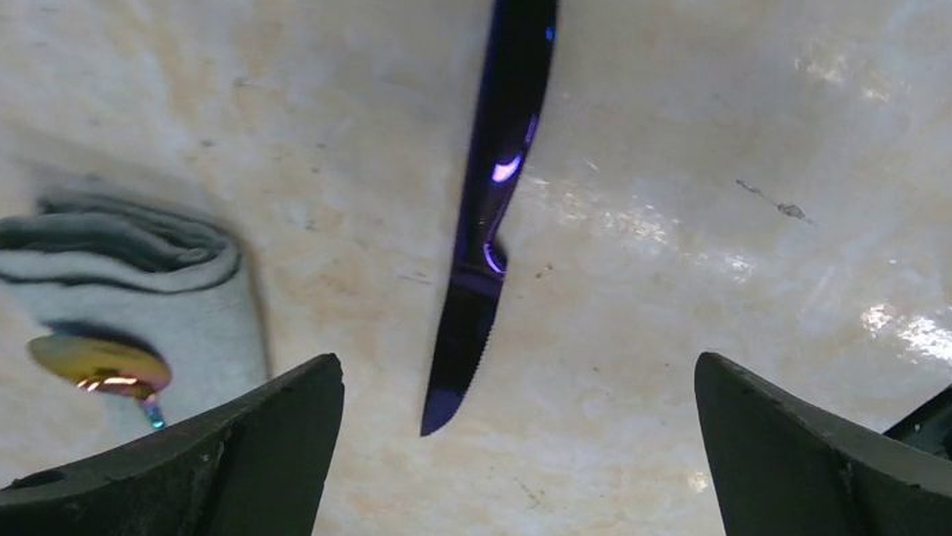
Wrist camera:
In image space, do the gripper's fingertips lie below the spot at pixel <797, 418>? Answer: No
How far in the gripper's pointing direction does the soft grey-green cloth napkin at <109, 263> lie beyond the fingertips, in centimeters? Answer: 5.2 centimeters
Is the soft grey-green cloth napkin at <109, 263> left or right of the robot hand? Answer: Left
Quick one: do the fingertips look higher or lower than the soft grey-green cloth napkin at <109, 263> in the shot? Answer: Lower
